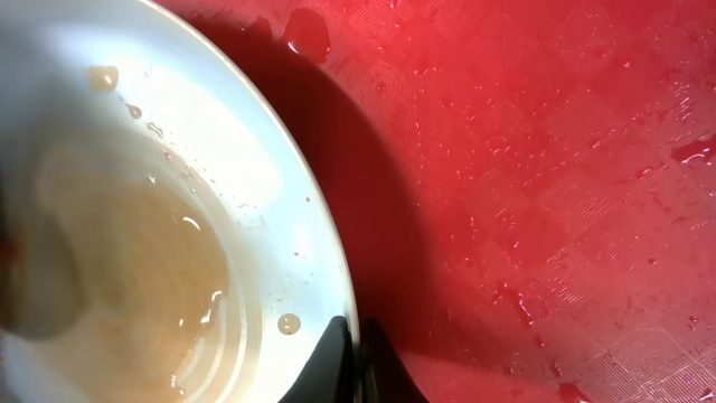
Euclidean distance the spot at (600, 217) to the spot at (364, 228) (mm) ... 55
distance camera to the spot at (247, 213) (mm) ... 100
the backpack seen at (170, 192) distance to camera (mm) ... no backpack in this image
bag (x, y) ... not in this picture
